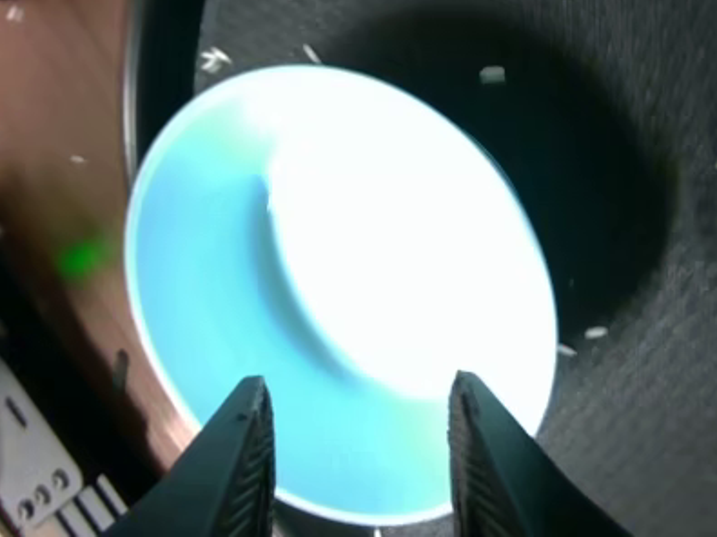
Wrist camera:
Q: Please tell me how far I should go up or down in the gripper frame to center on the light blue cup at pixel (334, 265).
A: Down 0.027 metres.
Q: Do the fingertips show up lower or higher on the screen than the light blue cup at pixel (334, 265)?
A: Lower.
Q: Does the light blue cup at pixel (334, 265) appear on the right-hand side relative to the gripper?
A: No.
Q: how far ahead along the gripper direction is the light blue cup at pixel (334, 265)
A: 0.098 metres.
